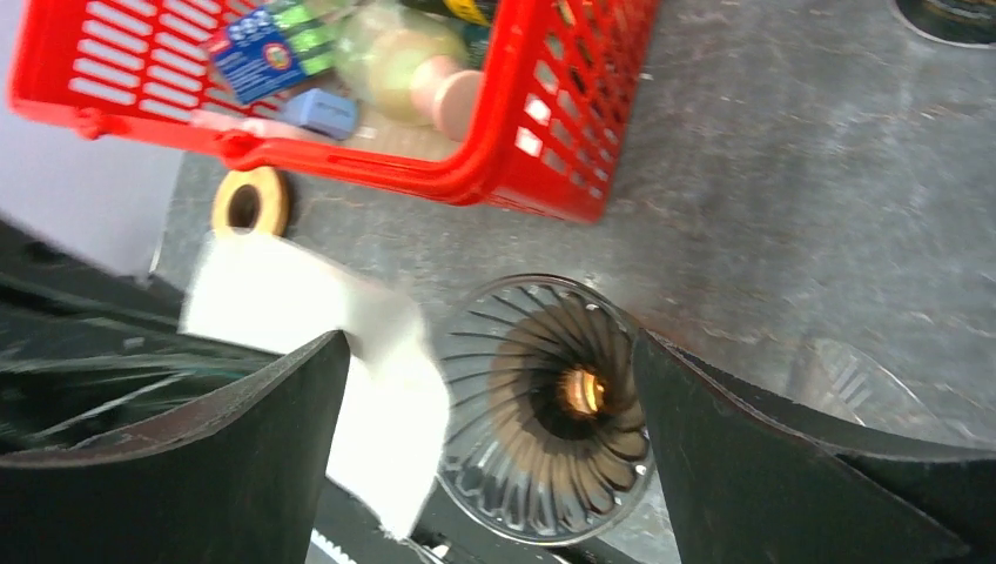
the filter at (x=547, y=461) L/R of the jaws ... right
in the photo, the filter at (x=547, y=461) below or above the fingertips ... below
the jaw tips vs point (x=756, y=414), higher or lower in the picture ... higher
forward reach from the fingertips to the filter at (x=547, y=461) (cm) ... 0.6
